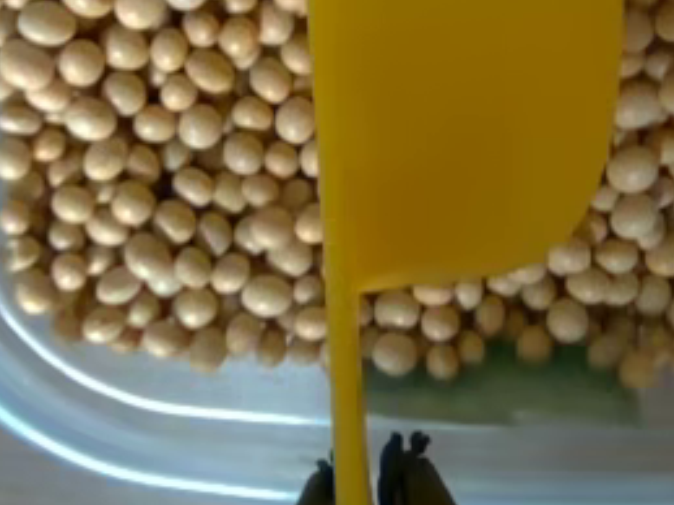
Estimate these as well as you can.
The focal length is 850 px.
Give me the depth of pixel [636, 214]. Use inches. 5.1 in.
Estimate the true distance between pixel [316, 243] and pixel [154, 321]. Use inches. 1.2 in.
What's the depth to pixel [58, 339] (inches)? 5.4 in.
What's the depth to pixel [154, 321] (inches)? 5.5 in.
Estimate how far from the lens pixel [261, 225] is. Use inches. 5.2 in.
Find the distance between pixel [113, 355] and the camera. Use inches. 5.5 in.
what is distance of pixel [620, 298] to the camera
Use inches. 5.4 in.
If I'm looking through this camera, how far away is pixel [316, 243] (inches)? 5.3 in.
